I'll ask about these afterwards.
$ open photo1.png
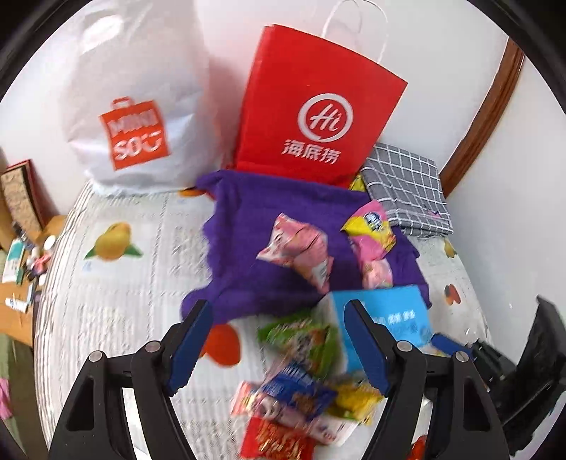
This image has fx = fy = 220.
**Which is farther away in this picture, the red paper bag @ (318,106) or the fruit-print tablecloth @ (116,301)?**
the red paper bag

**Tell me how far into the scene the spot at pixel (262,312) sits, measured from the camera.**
about 239 millimeters

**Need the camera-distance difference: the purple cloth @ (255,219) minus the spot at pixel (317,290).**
about 80 millimeters

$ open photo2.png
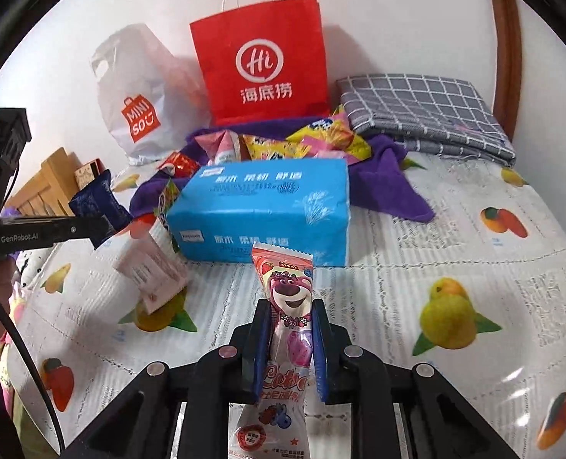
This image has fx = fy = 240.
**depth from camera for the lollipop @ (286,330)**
about 96 millimeters

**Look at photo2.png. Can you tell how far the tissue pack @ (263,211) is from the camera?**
about 170 millimeters

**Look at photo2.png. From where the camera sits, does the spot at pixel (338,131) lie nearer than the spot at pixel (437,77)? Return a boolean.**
true

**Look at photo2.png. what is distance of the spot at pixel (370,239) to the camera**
about 210 millimeters

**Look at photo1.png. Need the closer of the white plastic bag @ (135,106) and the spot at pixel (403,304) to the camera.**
the white plastic bag @ (135,106)

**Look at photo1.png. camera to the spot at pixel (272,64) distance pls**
about 200 millimeters

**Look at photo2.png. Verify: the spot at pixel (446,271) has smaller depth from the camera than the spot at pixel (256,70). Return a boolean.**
true

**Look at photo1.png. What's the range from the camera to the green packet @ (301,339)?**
about 190 millimeters

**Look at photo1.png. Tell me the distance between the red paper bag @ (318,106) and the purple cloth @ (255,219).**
about 194 millimeters

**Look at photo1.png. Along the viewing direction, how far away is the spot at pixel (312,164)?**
about 350 millimeters

